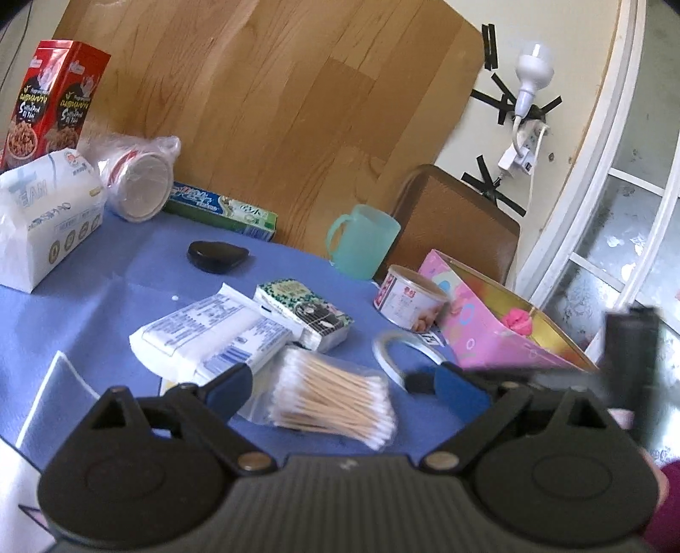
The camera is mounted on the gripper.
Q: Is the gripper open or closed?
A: The gripper is open.
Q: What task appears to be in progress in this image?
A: The gripper appears to be positioned to pick up a pack of cotton swabs from among assorted household items.
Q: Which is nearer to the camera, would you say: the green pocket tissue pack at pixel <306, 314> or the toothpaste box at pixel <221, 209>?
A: the green pocket tissue pack
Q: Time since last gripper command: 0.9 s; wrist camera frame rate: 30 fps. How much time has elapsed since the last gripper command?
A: 0.9 s
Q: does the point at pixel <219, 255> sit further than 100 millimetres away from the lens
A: yes
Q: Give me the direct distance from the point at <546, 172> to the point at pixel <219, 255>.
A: 748 millimetres
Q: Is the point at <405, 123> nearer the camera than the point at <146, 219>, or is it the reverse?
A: the point at <146, 219>
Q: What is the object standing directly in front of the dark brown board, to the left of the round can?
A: It is a translucent turquoise mug with a handle.
